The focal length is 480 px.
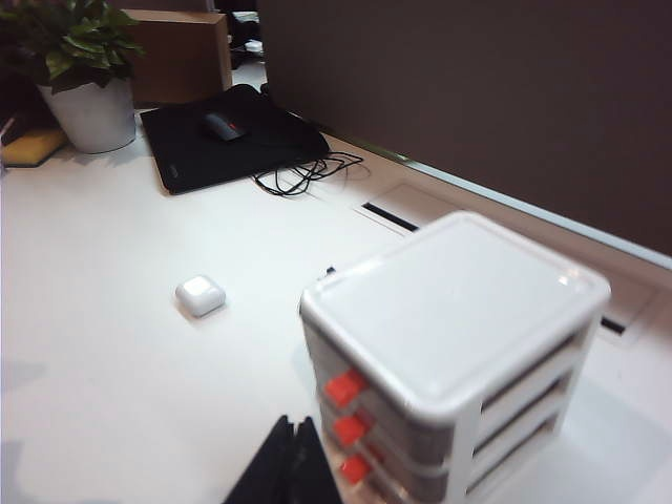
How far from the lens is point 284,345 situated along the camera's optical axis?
48.5cm

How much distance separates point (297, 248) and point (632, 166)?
390 millimetres

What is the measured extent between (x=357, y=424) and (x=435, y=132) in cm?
48.7

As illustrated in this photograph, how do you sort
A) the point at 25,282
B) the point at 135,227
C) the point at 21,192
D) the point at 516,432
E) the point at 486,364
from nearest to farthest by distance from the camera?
1. the point at 486,364
2. the point at 516,432
3. the point at 25,282
4. the point at 135,227
5. the point at 21,192

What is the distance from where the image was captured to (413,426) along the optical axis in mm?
243

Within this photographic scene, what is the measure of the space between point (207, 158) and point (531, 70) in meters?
0.51

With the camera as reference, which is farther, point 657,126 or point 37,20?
point 37,20

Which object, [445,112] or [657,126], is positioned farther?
[445,112]

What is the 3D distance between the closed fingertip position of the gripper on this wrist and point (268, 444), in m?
0.009

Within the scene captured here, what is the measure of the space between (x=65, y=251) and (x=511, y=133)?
1.976 feet

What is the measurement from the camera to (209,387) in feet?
1.47

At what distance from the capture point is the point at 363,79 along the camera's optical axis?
2.449 feet

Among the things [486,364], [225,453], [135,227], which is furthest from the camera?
[135,227]

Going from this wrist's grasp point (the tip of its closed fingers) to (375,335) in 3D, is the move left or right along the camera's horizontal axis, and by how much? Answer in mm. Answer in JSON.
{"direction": "right", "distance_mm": 29}

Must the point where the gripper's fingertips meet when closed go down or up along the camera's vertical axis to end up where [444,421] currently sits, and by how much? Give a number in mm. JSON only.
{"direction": "down", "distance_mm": 47}

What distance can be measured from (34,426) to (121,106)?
2.044 feet

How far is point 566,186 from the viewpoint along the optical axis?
22.54 inches

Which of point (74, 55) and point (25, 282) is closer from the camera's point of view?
point (25, 282)

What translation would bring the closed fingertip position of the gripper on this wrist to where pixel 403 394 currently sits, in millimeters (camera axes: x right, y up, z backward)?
(41, -37, -151)

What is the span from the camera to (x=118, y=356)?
488 millimetres

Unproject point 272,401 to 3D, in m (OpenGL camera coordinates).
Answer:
(-0.063, -0.136, -0.431)

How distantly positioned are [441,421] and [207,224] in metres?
0.52

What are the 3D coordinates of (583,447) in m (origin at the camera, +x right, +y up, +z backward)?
(0.190, -0.156, -0.378)

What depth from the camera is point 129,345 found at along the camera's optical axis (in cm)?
49.8

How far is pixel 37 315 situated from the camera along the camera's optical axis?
0.55 meters

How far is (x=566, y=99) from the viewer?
522mm

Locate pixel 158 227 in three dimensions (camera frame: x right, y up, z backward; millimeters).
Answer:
(-261, 33, -679)
